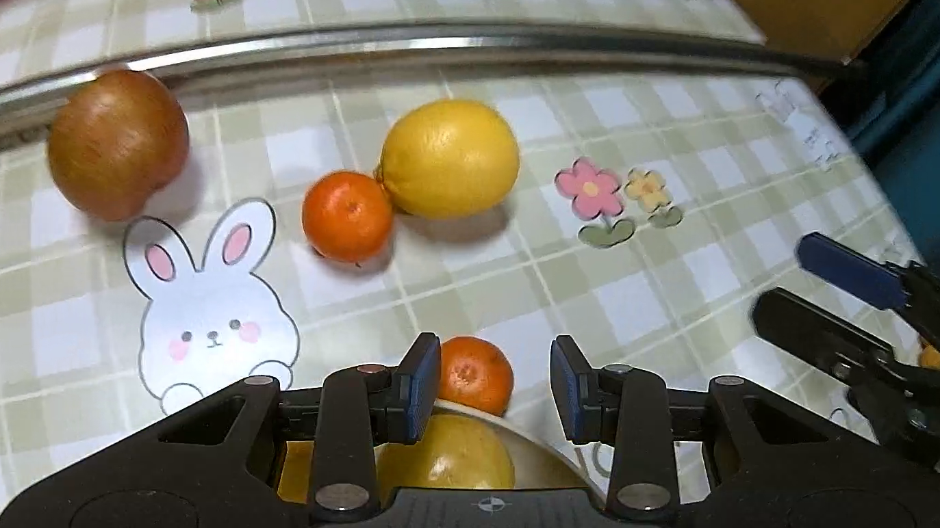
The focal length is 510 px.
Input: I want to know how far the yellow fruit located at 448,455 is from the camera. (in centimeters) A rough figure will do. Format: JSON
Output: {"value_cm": 15}
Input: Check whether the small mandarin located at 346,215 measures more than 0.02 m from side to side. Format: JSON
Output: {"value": true}
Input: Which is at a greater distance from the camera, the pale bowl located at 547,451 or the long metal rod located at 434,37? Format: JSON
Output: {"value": "long metal rod"}
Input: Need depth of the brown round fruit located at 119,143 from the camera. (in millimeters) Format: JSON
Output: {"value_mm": 158}
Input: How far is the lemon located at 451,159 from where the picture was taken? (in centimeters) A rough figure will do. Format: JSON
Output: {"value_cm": 21}
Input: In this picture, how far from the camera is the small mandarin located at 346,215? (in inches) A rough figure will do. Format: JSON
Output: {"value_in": 8}
